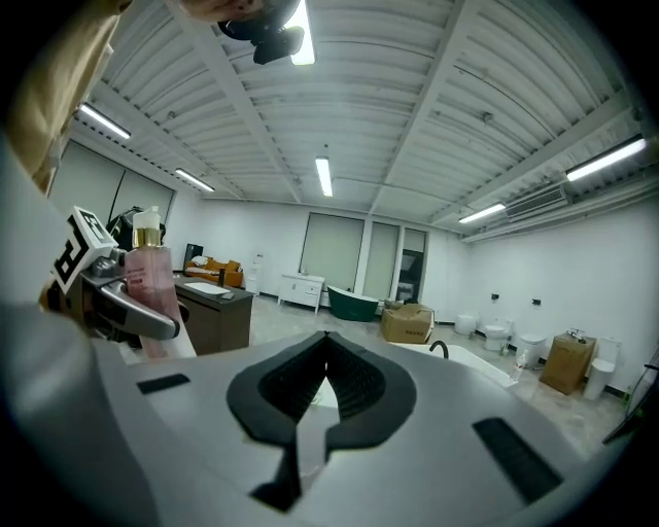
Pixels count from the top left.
### what is distance of the spot at pixel x=340, y=225 to the camera
Answer in feet.
Roughly 13.5 feet.

### what depth is the spot at pixel x=449, y=285 at
Answer in feet.
Roughly 12.1 feet.

### Measured from the camera, is the spot at pixel x=198, y=246 farther than the spot at pixel x=362, y=313?
Yes.

### From the camera's point of view, how much farther is the spot at pixel x=253, y=237 than the spot at pixel x=377, y=186? Answer in feet.
Roughly 4.3 feet.

### Give the depth of the spot at pixel x=288, y=162 relative to the camera. Answer in feet.
Roughly 8.1 feet.

### how far is it the spot at pixel x=198, y=246 to the spot at pixel x=362, y=313
Answer in feet.
Roughly 17.2 feet.

### dist the spot at pixel x=340, y=225 to the spot at pixel x=377, y=186? Answer in feet.
Roughly 5.0 feet.

### How far is the spot at pixel x=288, y=162 away from the spot at pixel x=253, y=237? Answer in feet.
Roughly 8.2 feet.

